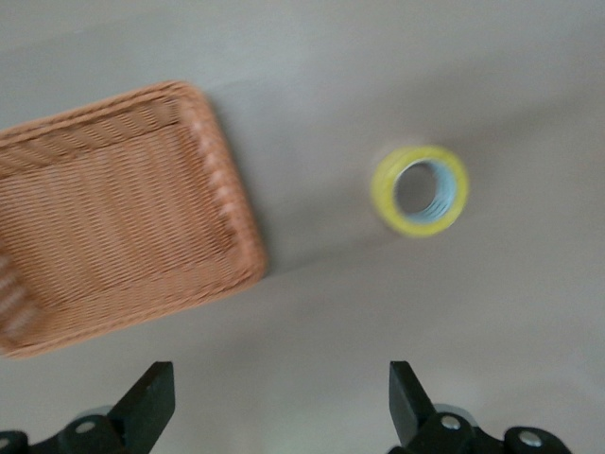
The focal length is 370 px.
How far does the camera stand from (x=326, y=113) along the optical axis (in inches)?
17.63

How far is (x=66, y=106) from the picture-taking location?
1.379ft

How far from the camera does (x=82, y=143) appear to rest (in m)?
0.412

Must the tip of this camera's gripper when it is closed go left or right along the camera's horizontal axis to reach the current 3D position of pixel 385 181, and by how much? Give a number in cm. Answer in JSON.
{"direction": "right", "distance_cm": 10.4}

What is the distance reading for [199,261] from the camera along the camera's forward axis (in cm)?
47.9

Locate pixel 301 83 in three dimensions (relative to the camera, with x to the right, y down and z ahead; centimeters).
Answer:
(-0.5, -17.6, 43.6)

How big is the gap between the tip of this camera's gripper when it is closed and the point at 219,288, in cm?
28.4

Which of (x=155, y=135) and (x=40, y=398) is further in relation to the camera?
(x=40, y=398)

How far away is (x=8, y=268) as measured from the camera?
0.456 meters

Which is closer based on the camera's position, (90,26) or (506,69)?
(90,26)

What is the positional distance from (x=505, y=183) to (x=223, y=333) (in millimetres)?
437

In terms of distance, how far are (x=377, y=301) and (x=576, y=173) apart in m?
0.323

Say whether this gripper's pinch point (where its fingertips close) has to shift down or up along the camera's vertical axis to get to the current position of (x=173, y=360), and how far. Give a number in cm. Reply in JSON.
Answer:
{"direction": "down", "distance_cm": 12.1}

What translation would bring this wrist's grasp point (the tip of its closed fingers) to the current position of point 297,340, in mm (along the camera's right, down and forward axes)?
(-1, 93, 359)

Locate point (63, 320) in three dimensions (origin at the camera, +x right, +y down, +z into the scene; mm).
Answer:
(-305, 112, 458)

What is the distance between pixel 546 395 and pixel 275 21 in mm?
687

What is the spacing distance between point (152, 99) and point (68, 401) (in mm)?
441

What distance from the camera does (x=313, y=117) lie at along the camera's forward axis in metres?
0.448

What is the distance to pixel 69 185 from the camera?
440mm

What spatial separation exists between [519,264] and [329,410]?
1.167 ft

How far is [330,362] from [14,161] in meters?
0.470

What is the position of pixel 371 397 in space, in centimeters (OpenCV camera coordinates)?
(10.1, 25.6, 56.0)

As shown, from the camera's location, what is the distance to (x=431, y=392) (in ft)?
1.862

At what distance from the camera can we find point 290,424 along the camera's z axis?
0.559m

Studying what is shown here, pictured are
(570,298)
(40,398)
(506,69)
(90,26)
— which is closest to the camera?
(90,26)

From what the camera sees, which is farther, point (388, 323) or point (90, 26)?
point (388, 323)

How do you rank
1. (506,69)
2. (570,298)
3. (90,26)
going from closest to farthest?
(90,26), (506,69), (570,298)
